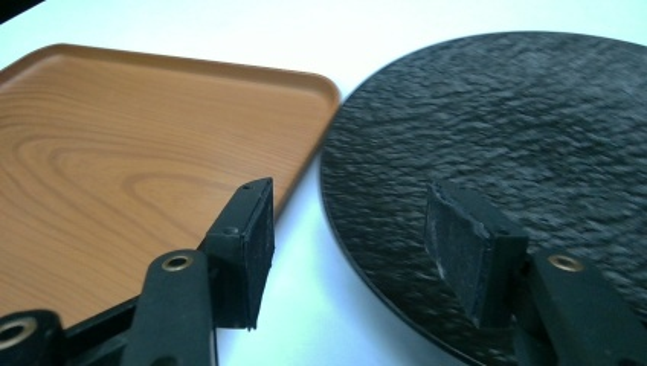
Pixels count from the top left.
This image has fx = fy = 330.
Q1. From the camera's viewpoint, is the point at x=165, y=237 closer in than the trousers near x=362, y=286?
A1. Can't see any trousers

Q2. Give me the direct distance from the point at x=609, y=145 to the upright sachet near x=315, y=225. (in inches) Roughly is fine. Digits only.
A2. Can't see any upright sachet

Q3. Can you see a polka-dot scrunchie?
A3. No

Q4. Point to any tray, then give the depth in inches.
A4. x=115, y=138, 10 inches

